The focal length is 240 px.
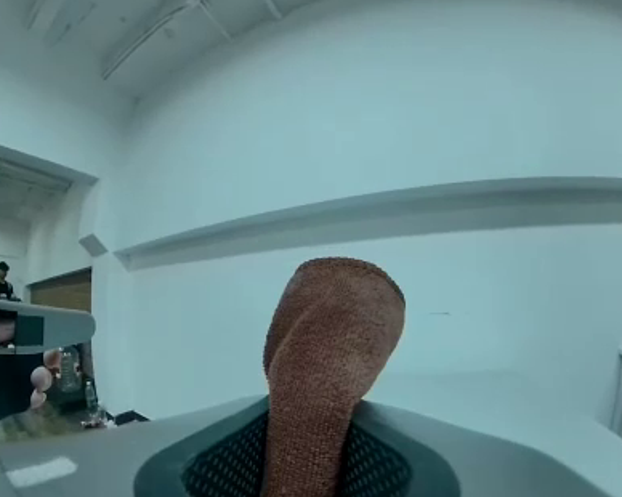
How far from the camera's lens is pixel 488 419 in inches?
27.87

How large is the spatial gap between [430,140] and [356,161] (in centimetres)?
30.5

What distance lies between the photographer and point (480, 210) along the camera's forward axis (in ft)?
2.92

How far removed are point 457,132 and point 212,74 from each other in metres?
1.60

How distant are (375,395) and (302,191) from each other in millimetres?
926

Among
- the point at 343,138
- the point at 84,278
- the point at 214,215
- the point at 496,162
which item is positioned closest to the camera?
the point at 496,162

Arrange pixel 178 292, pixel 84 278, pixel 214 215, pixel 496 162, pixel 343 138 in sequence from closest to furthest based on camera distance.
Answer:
1. pixel 496 162
2. pixel 343 138
3. pixel 214 215
4. pixel 178 292
5. pixel 84 278

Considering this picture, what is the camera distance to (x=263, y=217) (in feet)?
3.75

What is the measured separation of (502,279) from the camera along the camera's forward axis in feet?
2.67

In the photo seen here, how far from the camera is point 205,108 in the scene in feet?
4.62

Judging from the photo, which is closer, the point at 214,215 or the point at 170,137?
the point at 214,215

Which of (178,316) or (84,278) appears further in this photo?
(84,278)

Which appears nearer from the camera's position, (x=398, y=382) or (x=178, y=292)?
(x=398, y=382)

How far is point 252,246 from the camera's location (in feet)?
4.13

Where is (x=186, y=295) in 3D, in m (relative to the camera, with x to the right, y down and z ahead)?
(-0.768, 0.280, 1.376)

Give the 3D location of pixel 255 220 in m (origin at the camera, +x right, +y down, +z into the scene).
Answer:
(-0.270, -0.140, 1.175)

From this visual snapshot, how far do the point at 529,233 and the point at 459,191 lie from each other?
0.35 m

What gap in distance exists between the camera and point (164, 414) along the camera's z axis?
1305 millimetres

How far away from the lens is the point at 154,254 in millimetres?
1563

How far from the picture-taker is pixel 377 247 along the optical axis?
1025 millimetres

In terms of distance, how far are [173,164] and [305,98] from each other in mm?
911

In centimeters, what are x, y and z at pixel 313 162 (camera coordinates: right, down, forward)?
(1.1, -37.4, 103.9)

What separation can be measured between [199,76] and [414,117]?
157.0 cm
